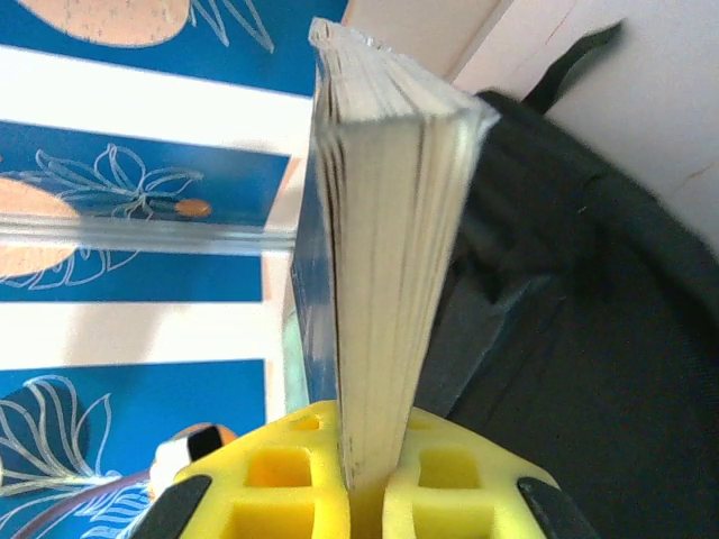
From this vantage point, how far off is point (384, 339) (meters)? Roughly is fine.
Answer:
0.06 meters
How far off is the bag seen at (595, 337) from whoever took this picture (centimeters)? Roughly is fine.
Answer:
24 centimeters
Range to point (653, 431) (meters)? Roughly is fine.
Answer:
0.20 meters
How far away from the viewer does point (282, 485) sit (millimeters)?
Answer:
73 millimeters
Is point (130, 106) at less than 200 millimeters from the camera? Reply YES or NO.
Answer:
NO
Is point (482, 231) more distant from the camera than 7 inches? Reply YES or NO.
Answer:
YES
